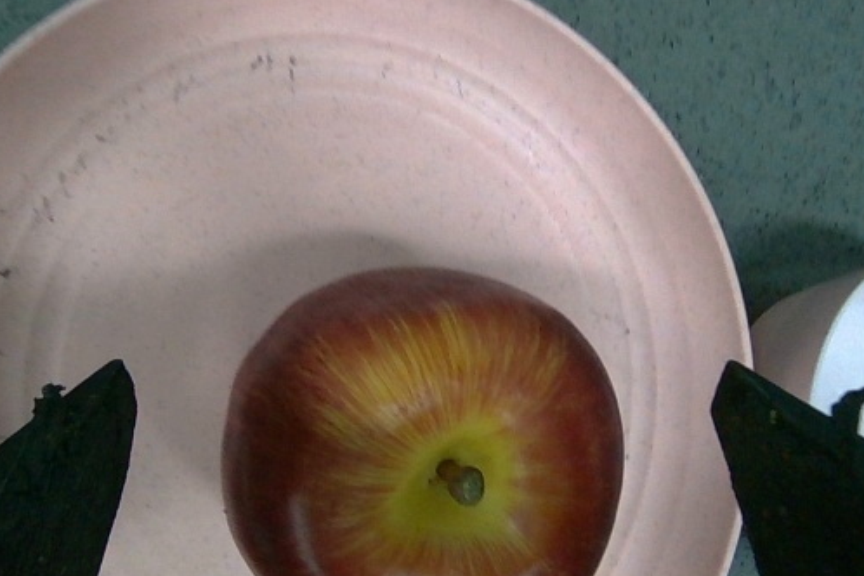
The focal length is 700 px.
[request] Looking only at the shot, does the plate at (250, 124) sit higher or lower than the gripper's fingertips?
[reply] The plate at (250, 124) is higher in the shot.
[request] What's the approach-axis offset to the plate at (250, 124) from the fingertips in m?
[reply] The plate: 0.102 meters.
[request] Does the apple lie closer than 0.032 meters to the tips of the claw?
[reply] yes
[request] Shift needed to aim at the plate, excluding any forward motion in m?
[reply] That's 0.037 meters to the left and 0.005 meters up.
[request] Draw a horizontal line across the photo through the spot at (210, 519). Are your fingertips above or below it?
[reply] In the photo, the fingertips are above the spot at (210, 519).
